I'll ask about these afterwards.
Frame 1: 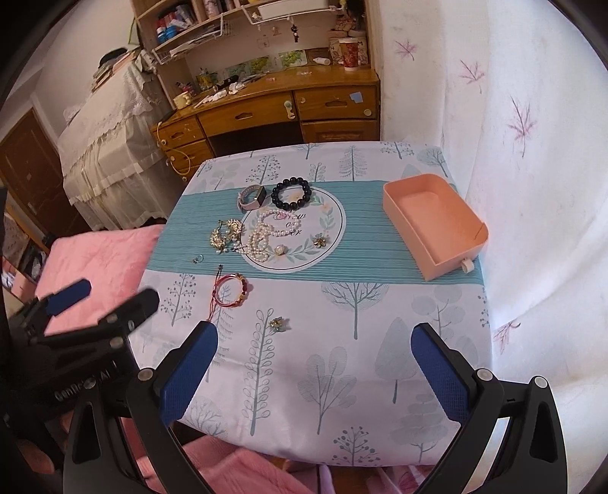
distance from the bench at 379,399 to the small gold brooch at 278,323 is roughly 18.3 cm
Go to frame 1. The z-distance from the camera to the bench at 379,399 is 26.7 cm.
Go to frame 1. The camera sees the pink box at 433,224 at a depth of 39.9 cm.
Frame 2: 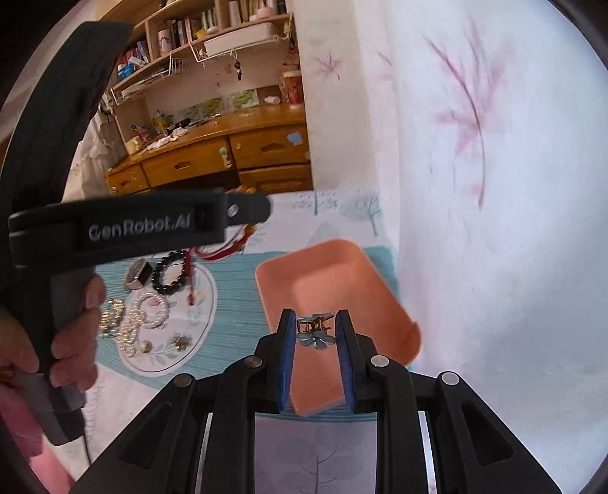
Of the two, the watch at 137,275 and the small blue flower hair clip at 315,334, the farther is the watch.
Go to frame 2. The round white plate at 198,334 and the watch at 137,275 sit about 20.2 cm from each other.
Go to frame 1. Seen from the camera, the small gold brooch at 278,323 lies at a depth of 34.0 cm.
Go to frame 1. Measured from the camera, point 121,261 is 68.8 cm away.
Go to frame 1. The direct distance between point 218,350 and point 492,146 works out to 53.6 cm.
